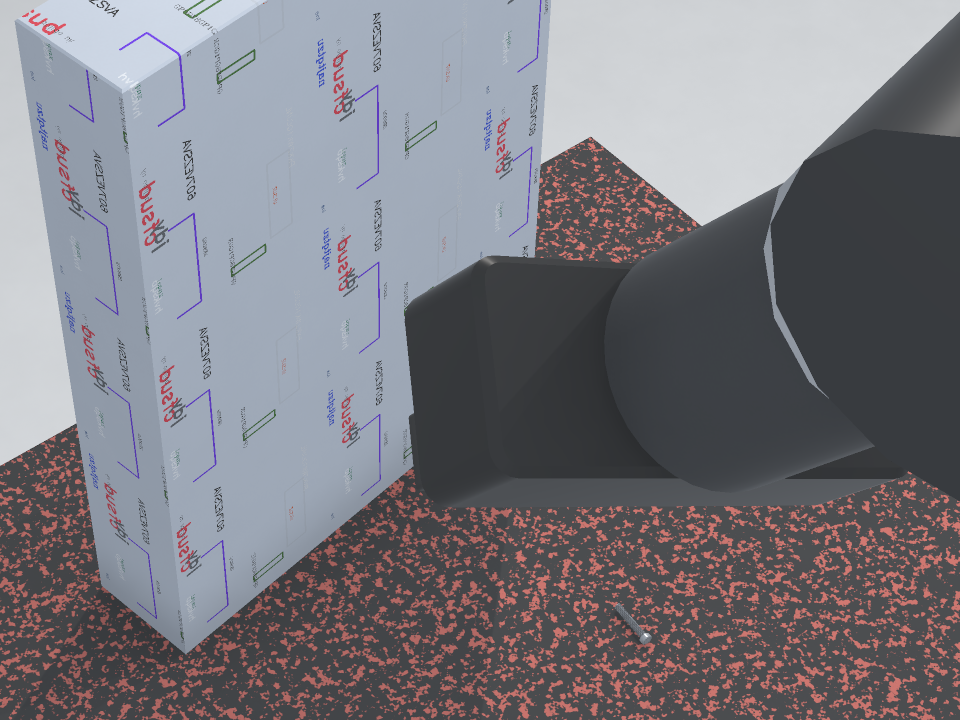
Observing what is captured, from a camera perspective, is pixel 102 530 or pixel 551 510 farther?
pixel 551 510

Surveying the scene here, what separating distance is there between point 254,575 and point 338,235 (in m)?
0.163

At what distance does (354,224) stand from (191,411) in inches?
3.58

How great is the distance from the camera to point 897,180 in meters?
0.467

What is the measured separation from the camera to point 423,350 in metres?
0.626

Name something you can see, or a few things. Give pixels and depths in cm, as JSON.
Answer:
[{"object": "bolt", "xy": [633, 624], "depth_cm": 94.0}]

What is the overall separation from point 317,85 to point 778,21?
63.89 inches

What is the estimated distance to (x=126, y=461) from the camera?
861 mm

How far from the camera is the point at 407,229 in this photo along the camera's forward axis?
2.904ft

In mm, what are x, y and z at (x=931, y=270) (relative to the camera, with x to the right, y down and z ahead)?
(92, -18, 476)

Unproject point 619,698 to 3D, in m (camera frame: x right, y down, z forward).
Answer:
(0.055, 0.133, 0.920)

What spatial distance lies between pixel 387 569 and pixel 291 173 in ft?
0.716

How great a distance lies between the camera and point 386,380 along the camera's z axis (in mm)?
936

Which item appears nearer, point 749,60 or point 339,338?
point 339,338

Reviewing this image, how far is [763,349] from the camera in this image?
55.8cm

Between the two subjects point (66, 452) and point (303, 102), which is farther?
point (66, 452)

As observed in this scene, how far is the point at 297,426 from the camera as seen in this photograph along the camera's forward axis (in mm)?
900

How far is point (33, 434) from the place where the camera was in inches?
77.20
